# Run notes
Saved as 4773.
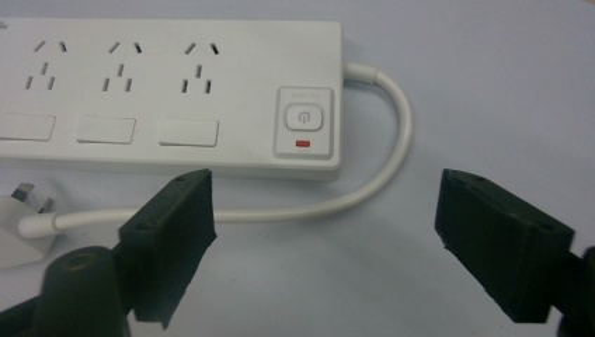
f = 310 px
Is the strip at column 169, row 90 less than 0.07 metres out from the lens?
no

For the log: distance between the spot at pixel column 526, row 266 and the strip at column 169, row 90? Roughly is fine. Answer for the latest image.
about 0.17 metres

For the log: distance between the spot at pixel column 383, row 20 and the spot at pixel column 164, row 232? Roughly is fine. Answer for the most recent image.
about 0.19 metres

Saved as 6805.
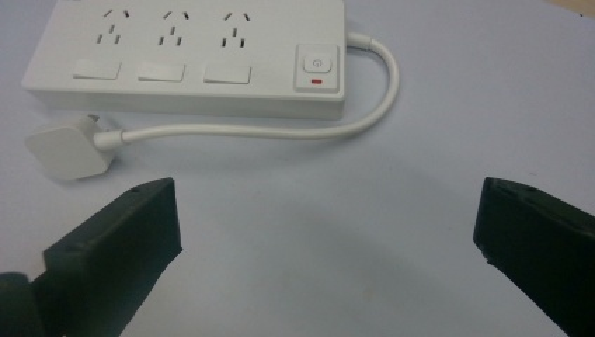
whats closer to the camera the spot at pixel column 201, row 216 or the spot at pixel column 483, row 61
the spot at pixel column 201, row 216

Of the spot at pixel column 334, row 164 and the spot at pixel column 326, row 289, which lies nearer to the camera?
the spot at pixel column 326, row 289

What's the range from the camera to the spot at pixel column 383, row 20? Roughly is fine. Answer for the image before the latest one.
about 0.20 metres

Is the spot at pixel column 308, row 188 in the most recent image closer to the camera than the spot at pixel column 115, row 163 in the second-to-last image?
no

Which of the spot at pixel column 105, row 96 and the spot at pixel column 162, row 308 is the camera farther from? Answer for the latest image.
the spot at pixel column 105, row 96

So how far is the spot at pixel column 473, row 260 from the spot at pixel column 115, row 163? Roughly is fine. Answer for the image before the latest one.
about 0.16 metres

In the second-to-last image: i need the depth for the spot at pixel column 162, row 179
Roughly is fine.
about 0.17 metres

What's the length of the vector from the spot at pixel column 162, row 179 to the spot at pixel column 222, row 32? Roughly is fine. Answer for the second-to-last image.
about 0.09 metres

